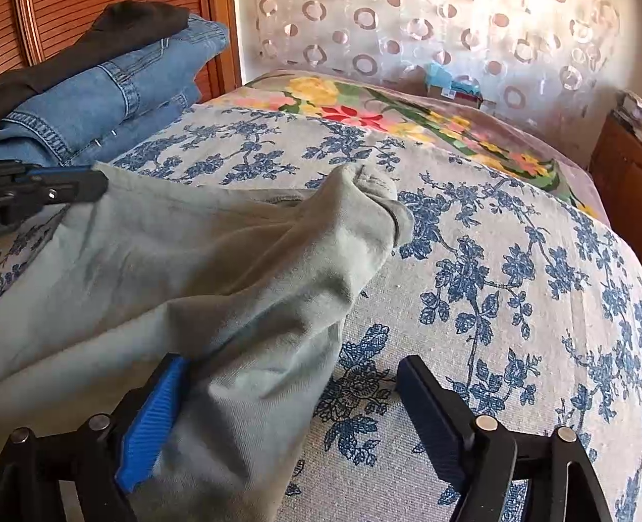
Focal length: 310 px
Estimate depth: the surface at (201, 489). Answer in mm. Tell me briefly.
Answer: Around 83 mm.
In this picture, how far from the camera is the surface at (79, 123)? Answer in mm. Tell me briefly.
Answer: Estimated at 170 mm.
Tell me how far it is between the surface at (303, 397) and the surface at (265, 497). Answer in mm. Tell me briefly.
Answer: Just about 41 mm.
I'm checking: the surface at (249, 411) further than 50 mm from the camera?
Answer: yes
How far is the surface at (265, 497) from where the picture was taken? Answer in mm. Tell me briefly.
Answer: Looks like 85 mm.
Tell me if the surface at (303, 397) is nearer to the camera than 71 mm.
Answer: no
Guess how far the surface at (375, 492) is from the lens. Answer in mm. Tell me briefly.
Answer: 92 mm.
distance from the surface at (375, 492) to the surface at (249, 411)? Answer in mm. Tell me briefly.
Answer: Roughly 57 mm in a straight line.
